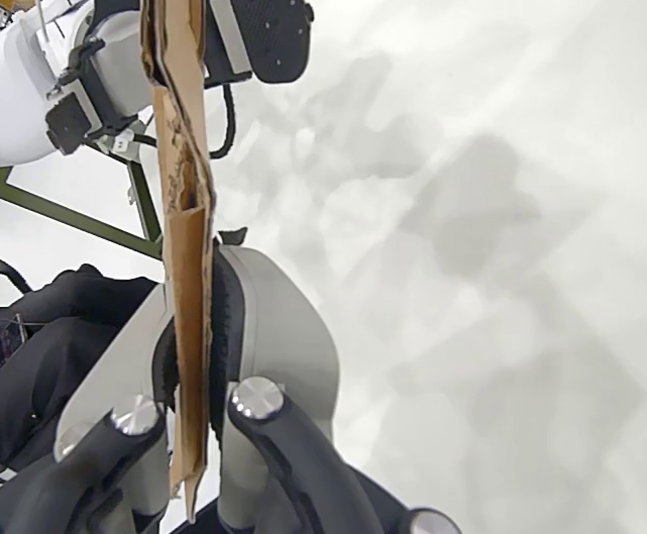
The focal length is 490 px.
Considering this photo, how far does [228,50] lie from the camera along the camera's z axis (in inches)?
10.01

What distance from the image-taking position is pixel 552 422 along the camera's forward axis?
0.226 metres

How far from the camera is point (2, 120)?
1.221ft

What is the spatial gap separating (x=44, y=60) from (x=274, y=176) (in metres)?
0.209

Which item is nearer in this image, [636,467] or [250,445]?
[250,445]

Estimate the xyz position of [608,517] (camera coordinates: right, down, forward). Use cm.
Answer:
(10.8, 9.6, 20.2)

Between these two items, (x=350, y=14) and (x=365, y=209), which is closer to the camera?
(x=365, y=209)

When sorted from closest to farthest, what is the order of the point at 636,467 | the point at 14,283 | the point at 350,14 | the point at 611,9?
the point at 636,467, the point at 611,9, the point at 350,14, the point at 14,283

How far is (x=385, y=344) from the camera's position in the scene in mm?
294

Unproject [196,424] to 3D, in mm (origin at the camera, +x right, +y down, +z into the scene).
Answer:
(-31, 38, 111)

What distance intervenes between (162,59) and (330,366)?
0.065m

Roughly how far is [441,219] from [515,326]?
74mm

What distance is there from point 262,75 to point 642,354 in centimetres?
21.1

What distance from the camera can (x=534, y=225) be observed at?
25.6 cm

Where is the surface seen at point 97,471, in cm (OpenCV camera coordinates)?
(-3.5, 3.2, 6.9)

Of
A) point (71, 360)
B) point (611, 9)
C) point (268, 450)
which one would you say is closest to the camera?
point (268, 450)

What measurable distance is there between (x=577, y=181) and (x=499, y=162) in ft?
0.138

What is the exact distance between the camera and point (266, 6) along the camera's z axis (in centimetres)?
23.4

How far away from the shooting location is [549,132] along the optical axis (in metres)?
0.264

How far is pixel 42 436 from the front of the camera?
32.38 inches

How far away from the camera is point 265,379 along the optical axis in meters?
0.087

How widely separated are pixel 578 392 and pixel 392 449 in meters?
0.096

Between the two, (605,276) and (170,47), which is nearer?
(170,47)
